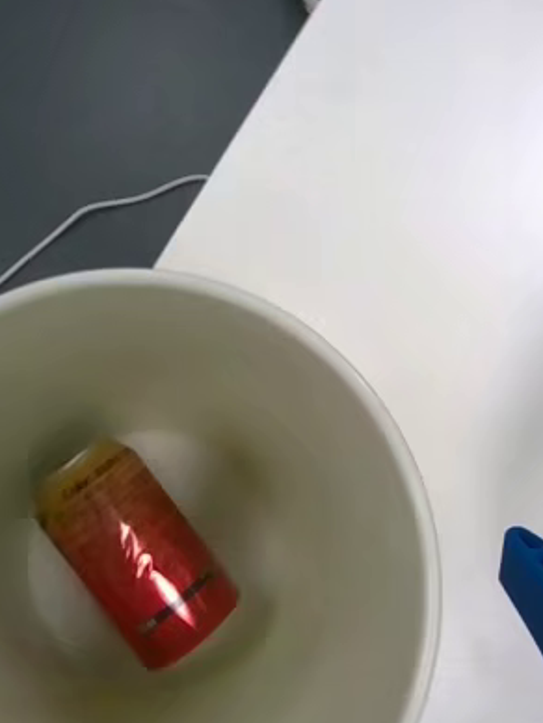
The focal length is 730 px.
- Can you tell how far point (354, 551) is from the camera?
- around 307 mm
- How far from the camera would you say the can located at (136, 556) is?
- around 374 mm
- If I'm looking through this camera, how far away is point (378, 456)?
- around 264 mm
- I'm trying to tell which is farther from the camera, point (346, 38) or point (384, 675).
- point (346, 38)
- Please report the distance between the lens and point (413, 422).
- around 501 mm
